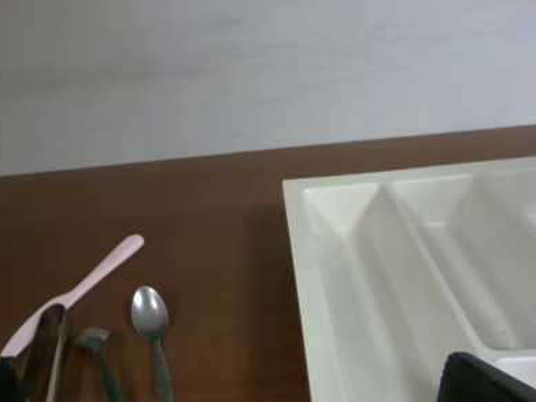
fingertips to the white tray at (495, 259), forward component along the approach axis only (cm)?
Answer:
The white tray at (495, 259) is 23.9cm ahead.
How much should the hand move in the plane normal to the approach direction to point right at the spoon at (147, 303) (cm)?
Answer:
Go 6.4cm left and 12.8cm down.
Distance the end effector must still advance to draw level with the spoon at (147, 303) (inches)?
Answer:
I'd say 7.9in.
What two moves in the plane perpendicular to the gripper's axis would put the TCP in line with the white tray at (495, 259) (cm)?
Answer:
Move 21.3cm right and 11.4cm down.
